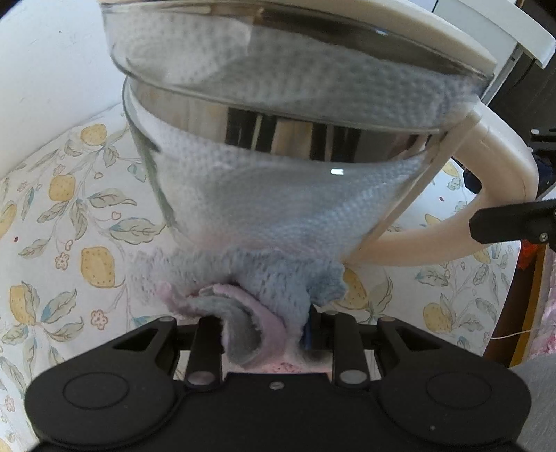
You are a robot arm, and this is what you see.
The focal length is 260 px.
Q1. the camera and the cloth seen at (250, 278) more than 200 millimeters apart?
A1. No.

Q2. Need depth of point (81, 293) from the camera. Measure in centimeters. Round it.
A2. 15

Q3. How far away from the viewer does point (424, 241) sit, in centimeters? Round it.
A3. 14

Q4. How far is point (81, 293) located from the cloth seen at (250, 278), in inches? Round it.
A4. 6

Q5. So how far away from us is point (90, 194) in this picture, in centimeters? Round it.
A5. 18

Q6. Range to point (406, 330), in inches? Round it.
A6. 3

